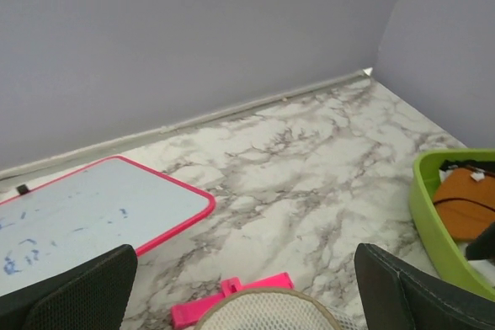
The distance separating the pink clip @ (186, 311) from the fingertips is 314 mm.
